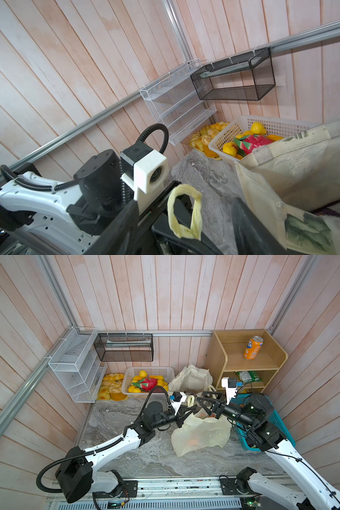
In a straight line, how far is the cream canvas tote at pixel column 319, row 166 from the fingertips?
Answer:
14.8in
